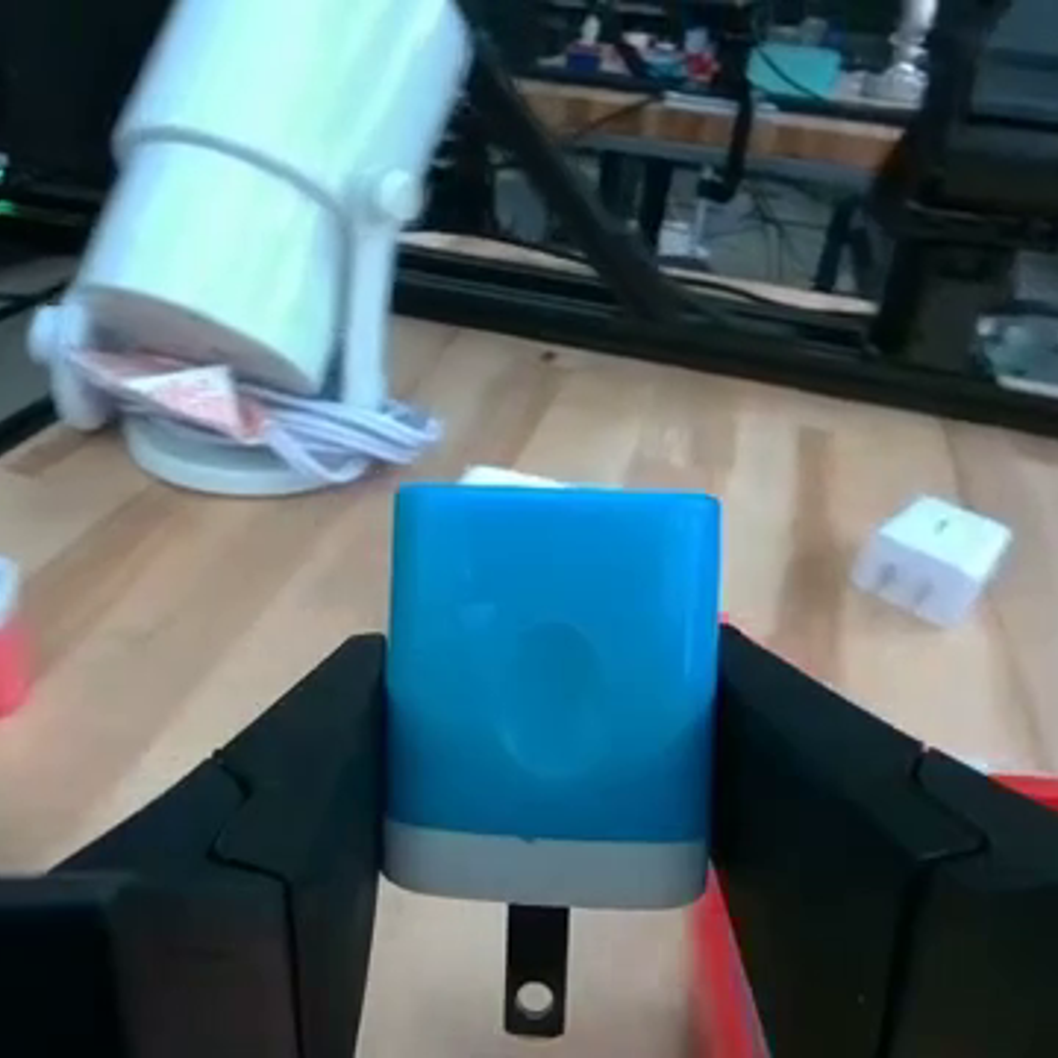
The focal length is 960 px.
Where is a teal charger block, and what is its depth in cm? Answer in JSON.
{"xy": [553, 683], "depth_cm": 8.9}
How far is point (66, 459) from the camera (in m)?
0.37
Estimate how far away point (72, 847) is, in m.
0.22
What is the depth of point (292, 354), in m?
0.33
